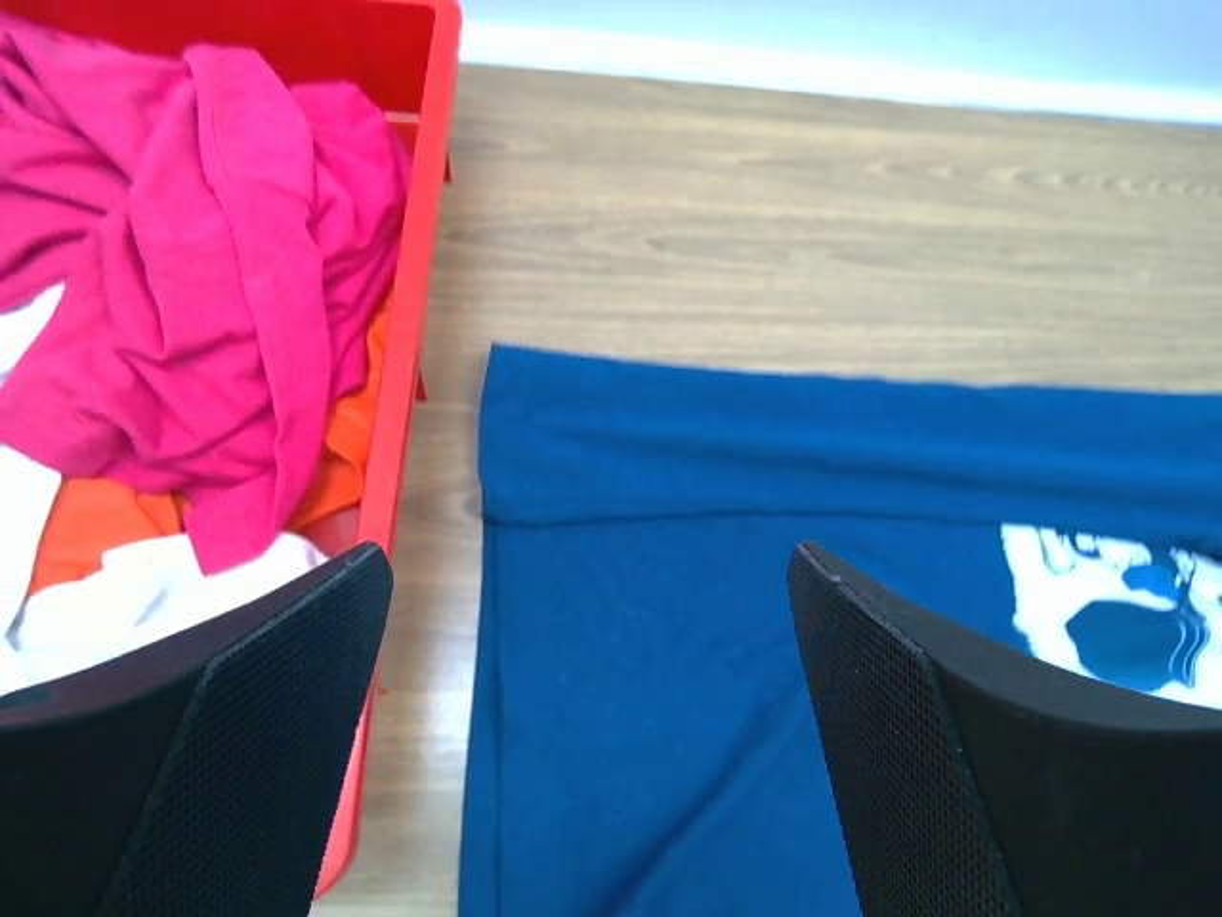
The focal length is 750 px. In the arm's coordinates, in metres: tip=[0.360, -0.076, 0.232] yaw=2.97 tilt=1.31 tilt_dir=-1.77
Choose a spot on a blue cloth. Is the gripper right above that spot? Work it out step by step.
Blue cloth: at (646, 778)
Going straight down, the gripper lands at: (552, 705)
Error right in the image ≈ 0.043 m
Error up in the image ≈ -0.031 m
Image right, in the arm's axes = (cos(yaw), sin(yaw)) = (cos(2.97), sin(2.97)) = (-0.985, 0.171)
Image up, in the arm's axes = (-sin(yaw), cos(yaw)) = (-0.171, -0.985)
Move = error right · image right + error up · image up = 0.043 · (-0.985, 0.171) + (-0.031) · (-0.171, -0.985) = (-0.037, 0.038) m
Goal = tip + move = (0.360, -0.076) + (-0.037, 0.038) = (0.323, -0.038) m
Distance to move = √((-0.037)² + 0.038²) = 0.053 m
Lined up (within 0.02 m)? 0.053 ≥ 0.02, so no
